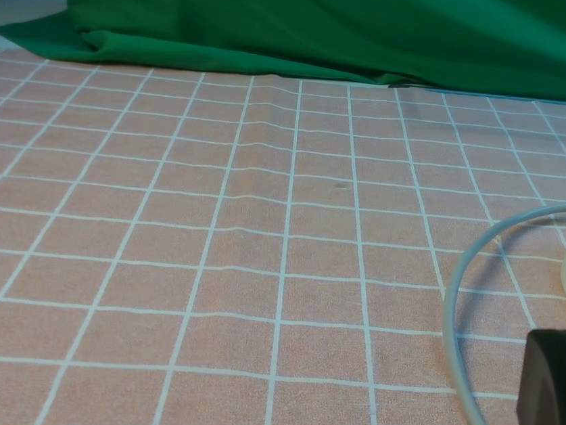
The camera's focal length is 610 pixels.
What's the camera-distance offset of the spot at pixel 358,37 beyond the spot at pixel 232,352 (centimeters)? Roughly is fine. Just the number.
30

What's the camera-distance offset of the spot at pixel 347,50 beyond the spot at pixel 521,260 (centimeters)? Roughly is fine. Just the number.
23

What's the camera-distance offset of the spot at pixel 86,150 beyond the spot at pixel 141,365 (centimeters)? Roughly is fine. Just the number.
17

